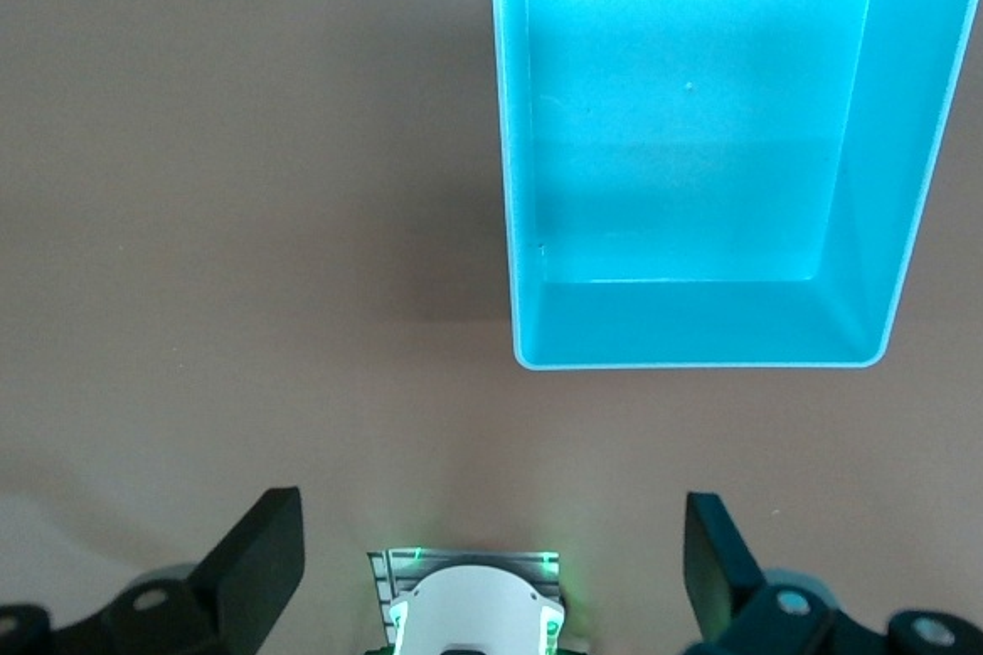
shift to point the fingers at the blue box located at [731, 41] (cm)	14 to the right / 18 up
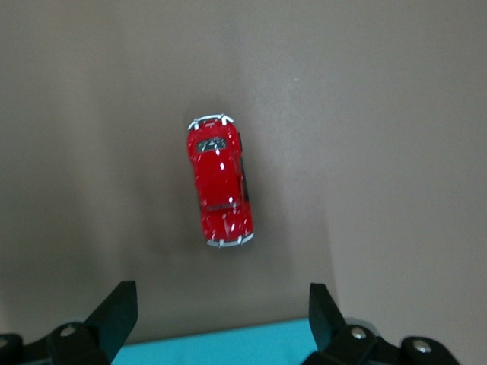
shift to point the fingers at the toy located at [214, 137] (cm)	1 to the left / 9 up
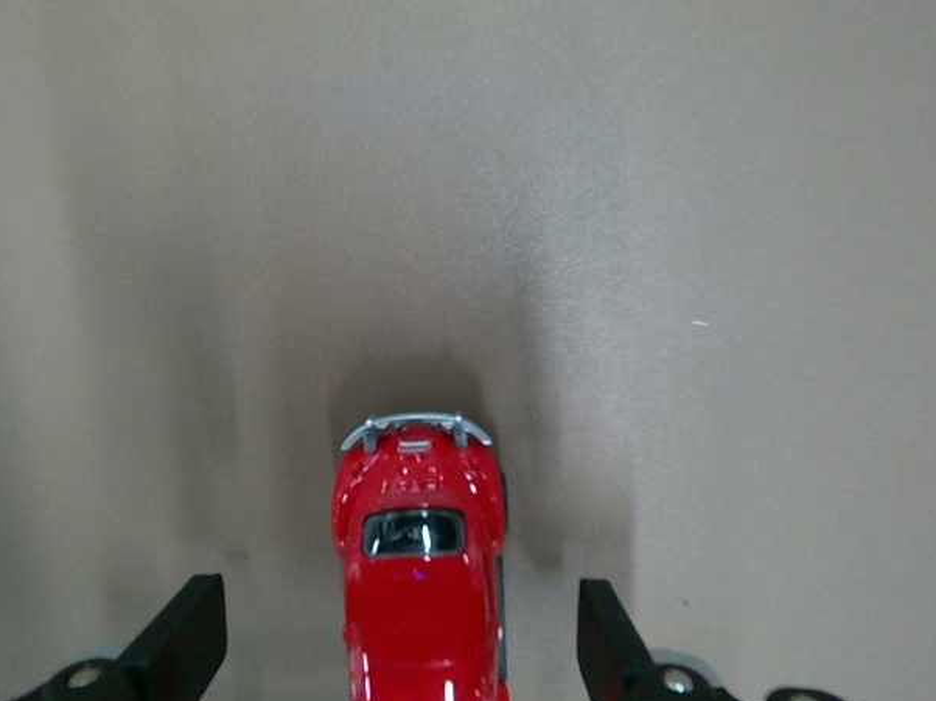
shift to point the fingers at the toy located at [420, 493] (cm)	0 to the right / 3 up
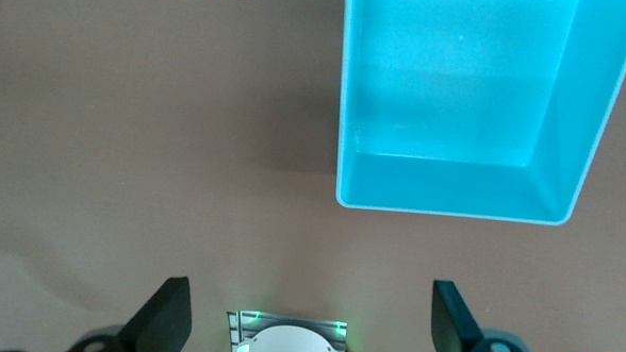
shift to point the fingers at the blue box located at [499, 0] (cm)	17 to the right / 17 up
